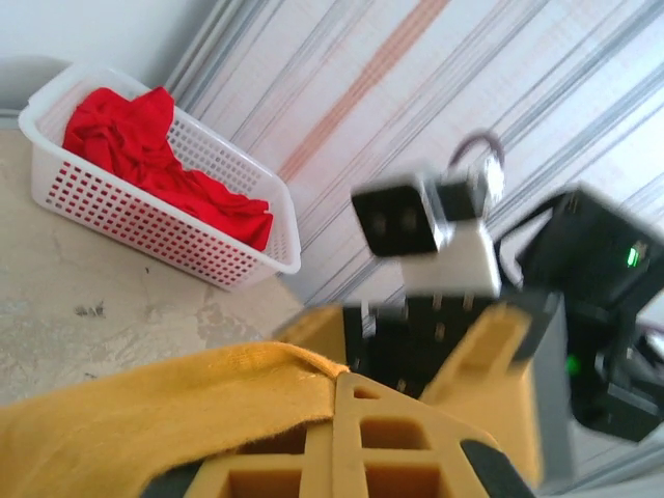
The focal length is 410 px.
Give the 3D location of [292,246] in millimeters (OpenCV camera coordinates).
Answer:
(-51, 0, 583)

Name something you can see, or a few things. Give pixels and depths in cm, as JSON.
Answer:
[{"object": "basket", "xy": [176, 223], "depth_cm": 46.4}, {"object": "hem", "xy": [259, 363], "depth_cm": 8.5}]

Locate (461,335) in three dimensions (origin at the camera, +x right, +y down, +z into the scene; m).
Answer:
(0.061, 0.041, 0.184)

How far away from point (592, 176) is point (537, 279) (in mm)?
465

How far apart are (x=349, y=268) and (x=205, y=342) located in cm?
31.6

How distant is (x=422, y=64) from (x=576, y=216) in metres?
0.481

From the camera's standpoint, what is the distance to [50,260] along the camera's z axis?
419 mm

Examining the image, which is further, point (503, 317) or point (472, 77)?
point (472, 77)

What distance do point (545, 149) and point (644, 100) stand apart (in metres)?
0.134

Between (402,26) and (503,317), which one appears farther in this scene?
(402,26)

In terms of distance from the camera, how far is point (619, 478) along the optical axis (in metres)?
0.622

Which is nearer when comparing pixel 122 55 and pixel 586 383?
pixel 586 383

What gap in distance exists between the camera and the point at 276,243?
614 millimetres

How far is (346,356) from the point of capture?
0.210 meters

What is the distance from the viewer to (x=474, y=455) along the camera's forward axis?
2.34 inches

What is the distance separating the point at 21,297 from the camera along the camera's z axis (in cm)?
37.4

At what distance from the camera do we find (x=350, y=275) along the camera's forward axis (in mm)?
736

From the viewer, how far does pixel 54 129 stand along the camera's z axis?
0.470 m
